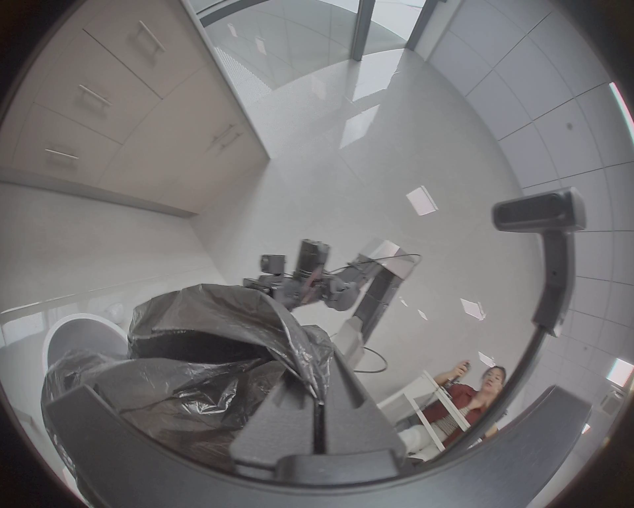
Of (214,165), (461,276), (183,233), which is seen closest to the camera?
(214,165)

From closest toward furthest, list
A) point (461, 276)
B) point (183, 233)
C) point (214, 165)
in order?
point (214, 165)
point (183, 233)
point (461, 276)

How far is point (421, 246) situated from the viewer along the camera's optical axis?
114.1 centimetres

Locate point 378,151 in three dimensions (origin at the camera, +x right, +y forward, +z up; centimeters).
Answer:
(45.2, 109.9, 75.1)

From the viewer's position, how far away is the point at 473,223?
3.700 feet

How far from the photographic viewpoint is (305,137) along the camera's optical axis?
3.583 feet

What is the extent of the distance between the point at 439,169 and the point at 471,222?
52.5 cm

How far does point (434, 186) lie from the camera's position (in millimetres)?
1112

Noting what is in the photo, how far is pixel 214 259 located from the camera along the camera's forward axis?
44.65 inches

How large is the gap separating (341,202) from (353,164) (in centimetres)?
30.2

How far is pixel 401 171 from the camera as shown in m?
1.11

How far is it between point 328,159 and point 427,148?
0.83 meters

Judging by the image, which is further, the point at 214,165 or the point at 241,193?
the point at 241,193

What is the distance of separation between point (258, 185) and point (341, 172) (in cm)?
58.5

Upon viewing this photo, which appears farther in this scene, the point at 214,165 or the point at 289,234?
the point at 289,234

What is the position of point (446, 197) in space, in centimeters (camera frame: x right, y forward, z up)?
(102.7, 111.7, 45.1)

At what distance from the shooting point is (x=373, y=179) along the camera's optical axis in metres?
1.11

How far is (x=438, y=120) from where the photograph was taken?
1076 millimetres

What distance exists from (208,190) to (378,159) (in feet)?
3.95

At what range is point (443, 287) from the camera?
1.16m

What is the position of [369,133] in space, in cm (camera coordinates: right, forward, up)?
(39.4, 109.1, 90.9)

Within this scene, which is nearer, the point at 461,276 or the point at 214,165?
the point at 214,165

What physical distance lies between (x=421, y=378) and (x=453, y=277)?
81.1 cm
